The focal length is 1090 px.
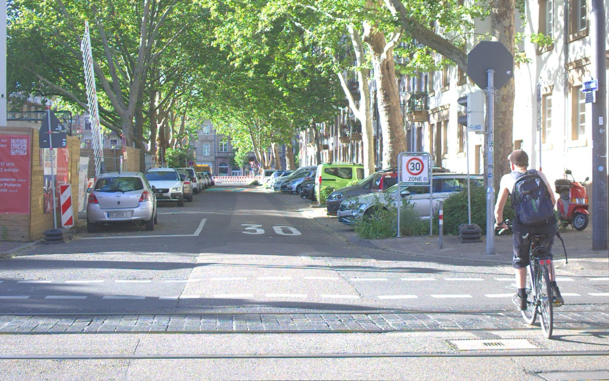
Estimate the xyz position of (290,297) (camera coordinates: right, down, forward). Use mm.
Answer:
(-156, 1388, 13651)

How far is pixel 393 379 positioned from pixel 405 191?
64.8ft

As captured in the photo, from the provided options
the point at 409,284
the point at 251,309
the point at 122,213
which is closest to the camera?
the point at 251,309

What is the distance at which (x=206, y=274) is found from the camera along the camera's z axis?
1659cm

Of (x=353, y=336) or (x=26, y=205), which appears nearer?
(x=353, y=336)

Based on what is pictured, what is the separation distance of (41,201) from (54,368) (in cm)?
1589

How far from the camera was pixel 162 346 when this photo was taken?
9744 millimetres

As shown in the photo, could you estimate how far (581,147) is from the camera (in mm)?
32672

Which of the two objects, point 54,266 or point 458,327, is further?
point 54,266

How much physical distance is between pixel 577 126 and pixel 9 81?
55.3 feet

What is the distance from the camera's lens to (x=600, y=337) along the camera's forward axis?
34.2ft

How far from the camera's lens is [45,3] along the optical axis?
64528mm

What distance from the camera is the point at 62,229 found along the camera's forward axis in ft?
78.3

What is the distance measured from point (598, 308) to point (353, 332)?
3.71 metres

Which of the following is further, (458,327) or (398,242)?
(398,242)

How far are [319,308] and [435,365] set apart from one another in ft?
13.4

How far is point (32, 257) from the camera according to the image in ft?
64.9

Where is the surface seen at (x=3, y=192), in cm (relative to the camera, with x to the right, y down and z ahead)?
(-658, 12, 2387)

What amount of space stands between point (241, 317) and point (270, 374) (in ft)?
11.7

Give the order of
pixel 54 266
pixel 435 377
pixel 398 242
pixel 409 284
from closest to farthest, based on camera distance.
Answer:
pixel 435 377
pixel 409 284
pixel 54 266
pixel 398 242

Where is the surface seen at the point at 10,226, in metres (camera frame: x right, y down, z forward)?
(-6.42, 0.87, 23.91)

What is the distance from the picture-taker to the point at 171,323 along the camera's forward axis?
1128 centimetres

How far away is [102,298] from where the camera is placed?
13614 millimetres
